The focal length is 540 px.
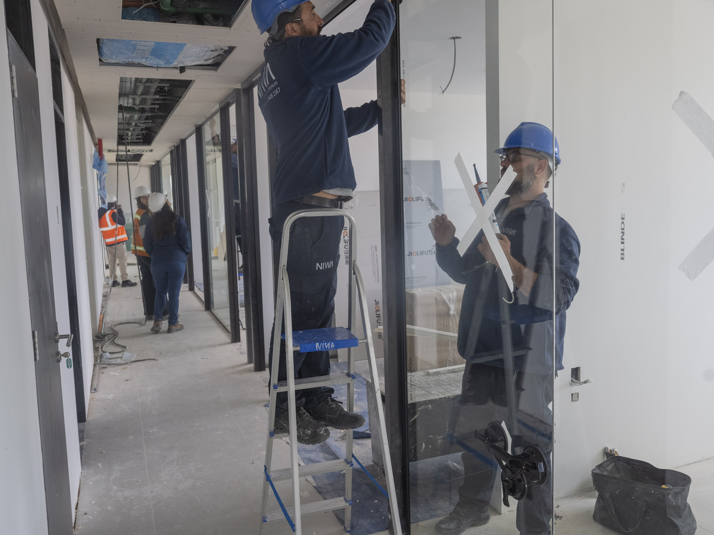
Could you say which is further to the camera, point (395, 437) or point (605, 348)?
point (395, 437)

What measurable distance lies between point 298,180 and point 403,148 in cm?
54

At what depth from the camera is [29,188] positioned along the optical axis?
1828 millimetres

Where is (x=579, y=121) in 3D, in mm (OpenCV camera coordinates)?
(603, -397, 1455)

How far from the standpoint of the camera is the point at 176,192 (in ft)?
32.9

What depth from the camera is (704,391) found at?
43.7 inches

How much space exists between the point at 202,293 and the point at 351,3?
6642mm

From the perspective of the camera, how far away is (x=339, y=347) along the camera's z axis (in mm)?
1950

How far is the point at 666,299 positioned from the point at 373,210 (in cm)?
396

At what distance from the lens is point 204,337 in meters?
6.27

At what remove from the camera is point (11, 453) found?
1.31 m

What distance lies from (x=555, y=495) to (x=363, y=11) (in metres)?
2.76

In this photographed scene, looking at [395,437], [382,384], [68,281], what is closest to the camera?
[395,437]

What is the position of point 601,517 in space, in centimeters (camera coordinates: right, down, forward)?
(64, 65, 142)

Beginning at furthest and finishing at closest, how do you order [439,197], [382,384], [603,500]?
1. [382,384]
2. [439,197]
3. [603,500]

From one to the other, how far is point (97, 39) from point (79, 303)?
1766mm

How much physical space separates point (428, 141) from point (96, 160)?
727 centimetres

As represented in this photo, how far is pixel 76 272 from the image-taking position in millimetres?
3708

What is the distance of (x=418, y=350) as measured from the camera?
2411 mm

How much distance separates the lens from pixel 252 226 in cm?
498

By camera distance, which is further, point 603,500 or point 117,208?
point 117,208

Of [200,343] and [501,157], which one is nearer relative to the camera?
[501,157]

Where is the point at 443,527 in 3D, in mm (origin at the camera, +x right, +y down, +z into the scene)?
(353, 1064, 2233)
